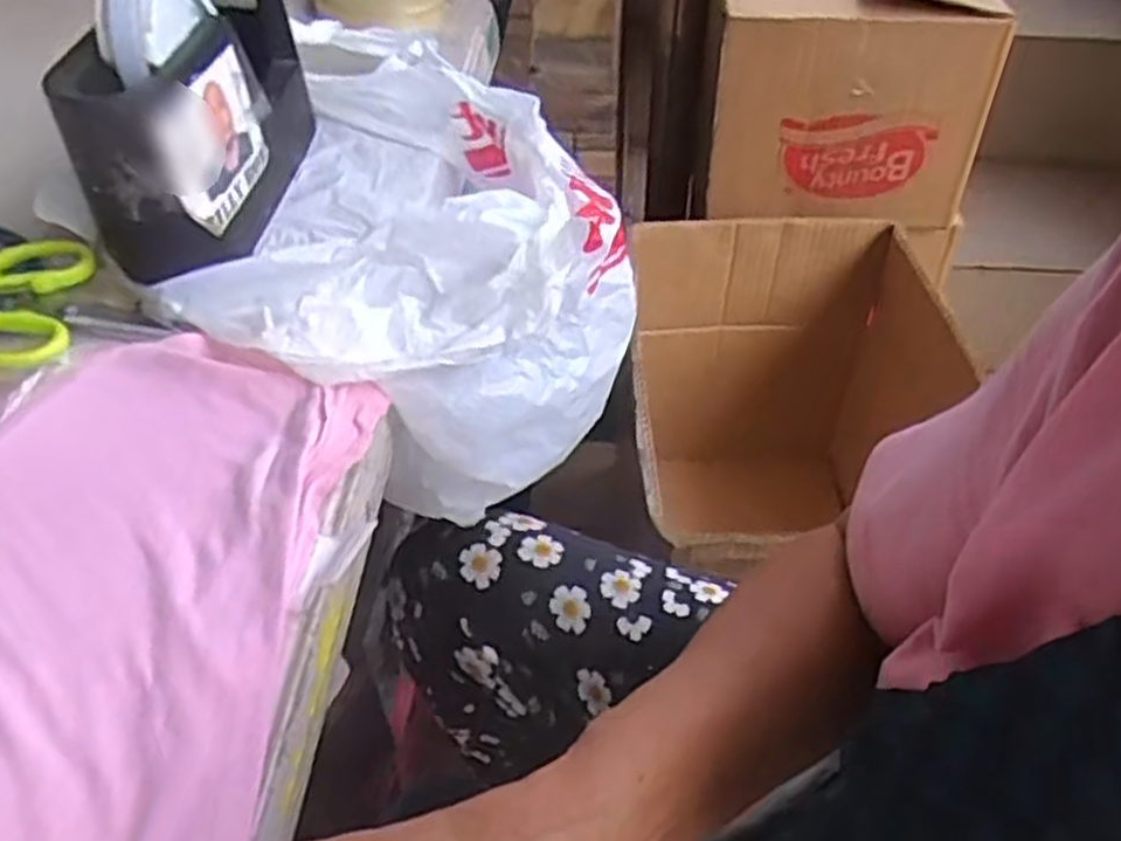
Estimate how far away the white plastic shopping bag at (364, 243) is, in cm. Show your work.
Endpoints: (172, 281), (541, 480)
Real size: about 23.9 cm
Size in pixels = sqrt((541 - 172)^2 + (480 - 281)^2) = 419 px
Focal length: about 880 px
Distance from the camera = focal length * real size / size in pixels = 880 * 23.9 / 419 = 50.2 cm
